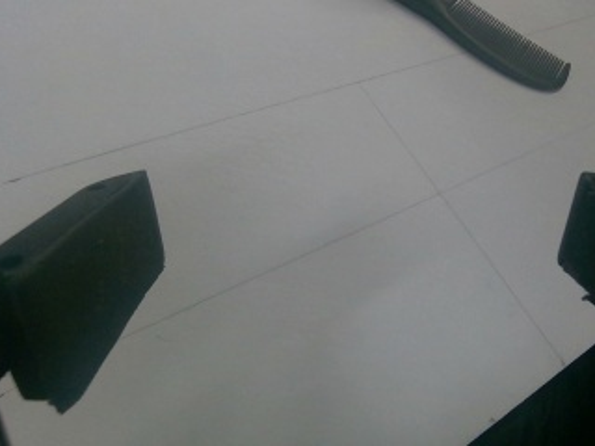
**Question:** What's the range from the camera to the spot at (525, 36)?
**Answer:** 31 cm

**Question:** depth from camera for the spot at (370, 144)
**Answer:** 24 cm

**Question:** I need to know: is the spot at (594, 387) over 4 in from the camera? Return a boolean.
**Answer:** true

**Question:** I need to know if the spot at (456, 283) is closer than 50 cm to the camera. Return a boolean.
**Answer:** true

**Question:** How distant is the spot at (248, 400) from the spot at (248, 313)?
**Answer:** 4 cm

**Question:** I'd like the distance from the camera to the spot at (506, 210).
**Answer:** 23 cm

